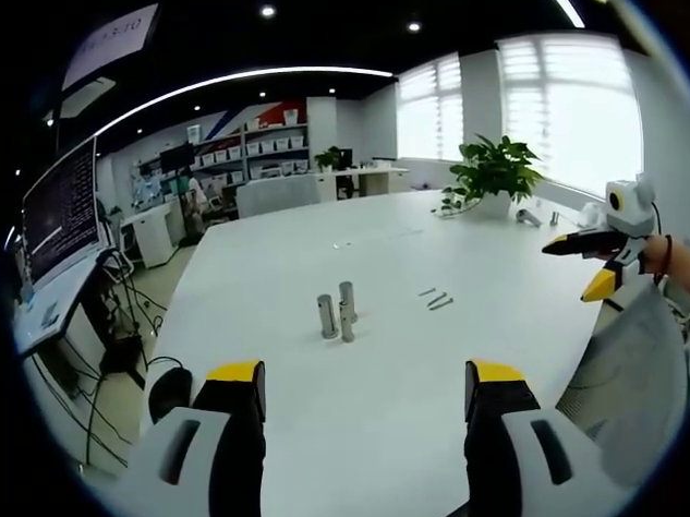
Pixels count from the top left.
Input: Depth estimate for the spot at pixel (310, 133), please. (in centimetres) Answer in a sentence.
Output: The estimated depth of the spot at pixel (310, 133) from the camera is 474.1 centimetres.
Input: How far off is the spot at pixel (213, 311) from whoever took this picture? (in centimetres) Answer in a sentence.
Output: Measured from the camera, the spot at pixel (213, 311) is 38.7 centimetres away.
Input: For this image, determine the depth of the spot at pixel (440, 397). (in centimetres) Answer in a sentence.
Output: The range from the camera to the spot at pixel (440, 397) is 20.9 centimetres.
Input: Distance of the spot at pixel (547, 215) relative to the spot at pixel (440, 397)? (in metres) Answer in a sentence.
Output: As the crow flies, the spot at pixel (440, 397) to the spot at pixel (547, 215) is 1.305 metres.
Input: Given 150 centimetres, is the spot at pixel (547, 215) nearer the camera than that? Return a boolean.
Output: true
